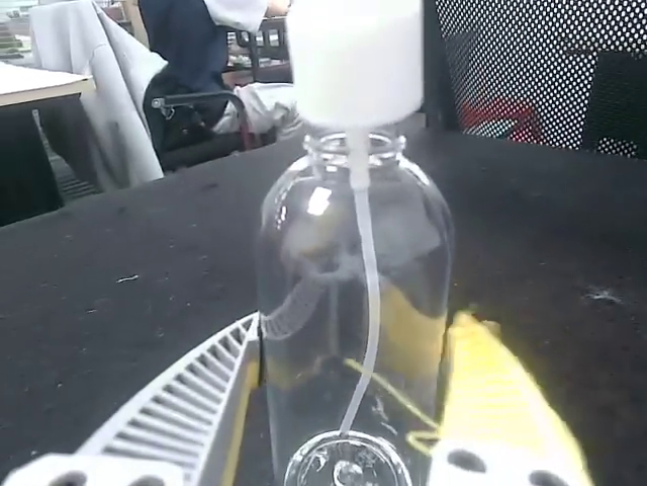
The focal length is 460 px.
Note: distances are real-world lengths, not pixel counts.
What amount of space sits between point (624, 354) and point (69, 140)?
1.205 m

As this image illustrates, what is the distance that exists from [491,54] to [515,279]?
0.298 meters

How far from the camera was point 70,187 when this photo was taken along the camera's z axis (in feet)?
3.735

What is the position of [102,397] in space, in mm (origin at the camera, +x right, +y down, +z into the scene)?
(-82, 63, 182)

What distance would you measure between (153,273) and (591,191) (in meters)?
0.298

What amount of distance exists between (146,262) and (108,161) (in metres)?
0.966

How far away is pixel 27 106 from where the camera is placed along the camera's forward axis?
913mm

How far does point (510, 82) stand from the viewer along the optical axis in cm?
44.4

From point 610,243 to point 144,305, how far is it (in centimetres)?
25.8

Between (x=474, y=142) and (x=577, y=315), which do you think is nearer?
(x=577, y=315)

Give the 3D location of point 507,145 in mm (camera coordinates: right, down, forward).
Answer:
(179, -84, 419)

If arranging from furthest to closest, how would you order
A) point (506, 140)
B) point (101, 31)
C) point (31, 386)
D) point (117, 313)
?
point (101, 31), point (506, 140), point (117, 313), point (31, 386)

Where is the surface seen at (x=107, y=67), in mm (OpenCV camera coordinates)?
(-452, -379, 1030)

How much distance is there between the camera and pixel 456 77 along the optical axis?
1.578 ft

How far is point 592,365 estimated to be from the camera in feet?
0.595

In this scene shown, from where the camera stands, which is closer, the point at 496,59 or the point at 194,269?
the point at 194,269

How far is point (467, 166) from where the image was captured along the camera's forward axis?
379mm

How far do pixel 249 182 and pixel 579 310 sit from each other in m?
0.253

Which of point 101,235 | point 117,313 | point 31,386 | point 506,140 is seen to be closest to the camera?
point 31,386

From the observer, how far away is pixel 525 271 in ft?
0.789

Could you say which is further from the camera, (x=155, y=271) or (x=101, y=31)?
(x=101, y=31)

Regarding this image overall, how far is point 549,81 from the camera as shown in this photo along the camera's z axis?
0.418m

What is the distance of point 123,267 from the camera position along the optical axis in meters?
0.269
